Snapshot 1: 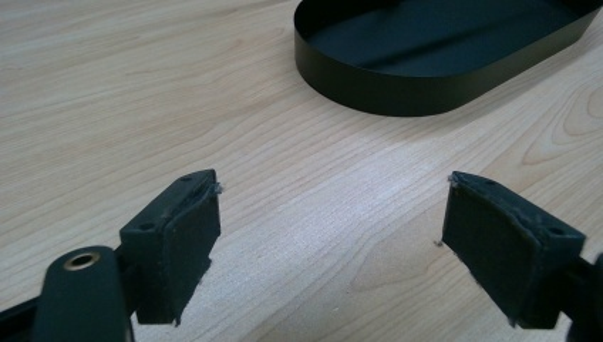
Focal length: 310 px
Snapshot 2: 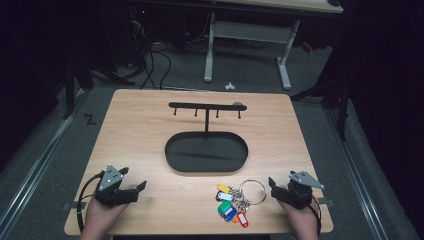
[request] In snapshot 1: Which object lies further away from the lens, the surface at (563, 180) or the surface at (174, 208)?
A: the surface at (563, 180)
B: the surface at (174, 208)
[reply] A
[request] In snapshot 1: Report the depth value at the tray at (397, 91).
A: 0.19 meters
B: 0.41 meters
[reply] A
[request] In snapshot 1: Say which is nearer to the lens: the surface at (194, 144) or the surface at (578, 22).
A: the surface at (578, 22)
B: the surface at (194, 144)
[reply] B
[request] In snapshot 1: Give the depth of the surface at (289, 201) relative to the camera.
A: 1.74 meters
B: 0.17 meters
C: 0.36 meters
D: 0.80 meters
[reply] B
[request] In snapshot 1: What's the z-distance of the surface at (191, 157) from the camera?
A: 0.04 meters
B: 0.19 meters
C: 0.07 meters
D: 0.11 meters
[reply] B
